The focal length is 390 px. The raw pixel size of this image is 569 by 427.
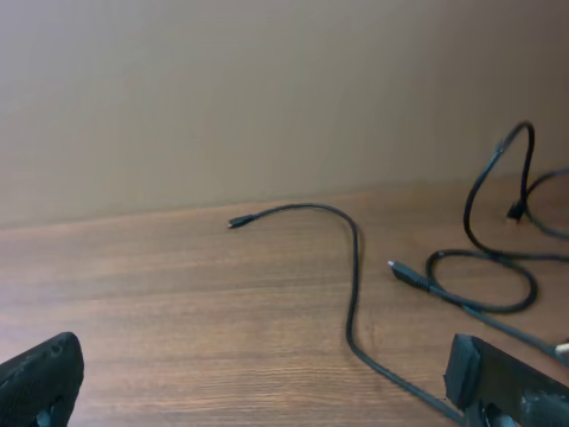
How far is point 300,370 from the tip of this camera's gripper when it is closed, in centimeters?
24.5

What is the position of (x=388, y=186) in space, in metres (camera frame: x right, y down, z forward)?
(0.168, -0.044, 0.632)

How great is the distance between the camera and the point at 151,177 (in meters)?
0.62

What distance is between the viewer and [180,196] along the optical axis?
2.102ft

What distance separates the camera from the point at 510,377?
7.6 centimetres

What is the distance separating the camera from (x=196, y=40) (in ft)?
1.75

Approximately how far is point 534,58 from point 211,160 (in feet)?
1.61

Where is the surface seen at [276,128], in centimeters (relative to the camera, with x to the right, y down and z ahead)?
(-1.2, -13.0, 59.1)

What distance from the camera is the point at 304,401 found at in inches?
11.56

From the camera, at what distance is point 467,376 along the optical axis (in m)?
0.09

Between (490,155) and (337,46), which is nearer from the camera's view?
(337,46)

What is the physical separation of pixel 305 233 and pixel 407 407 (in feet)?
0.92

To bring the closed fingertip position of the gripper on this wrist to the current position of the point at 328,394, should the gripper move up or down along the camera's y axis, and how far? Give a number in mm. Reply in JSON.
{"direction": "down", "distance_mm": 105}

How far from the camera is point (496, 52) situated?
54.2 centimetres

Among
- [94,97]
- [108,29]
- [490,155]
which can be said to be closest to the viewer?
[108,29]

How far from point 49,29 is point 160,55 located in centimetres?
15.9

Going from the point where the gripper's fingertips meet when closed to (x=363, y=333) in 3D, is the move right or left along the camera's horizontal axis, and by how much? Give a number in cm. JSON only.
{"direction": "right", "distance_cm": 7.4}

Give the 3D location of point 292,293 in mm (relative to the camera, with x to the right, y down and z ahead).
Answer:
(8, 86, 413)

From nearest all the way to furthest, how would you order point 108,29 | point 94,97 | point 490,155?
point 108,29 < point 94,97 < point 490,155

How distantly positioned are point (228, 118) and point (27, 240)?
0.38 m

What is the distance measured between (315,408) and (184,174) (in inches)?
17.26

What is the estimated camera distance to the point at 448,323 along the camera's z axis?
0.35m

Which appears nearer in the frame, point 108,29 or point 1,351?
point 1,351

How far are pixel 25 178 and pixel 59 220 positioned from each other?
87 millimetres

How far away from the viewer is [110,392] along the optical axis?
318 mm

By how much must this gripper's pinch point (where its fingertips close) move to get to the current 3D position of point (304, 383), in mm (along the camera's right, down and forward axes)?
(19, 102, 213)

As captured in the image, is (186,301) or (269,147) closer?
(186,301)
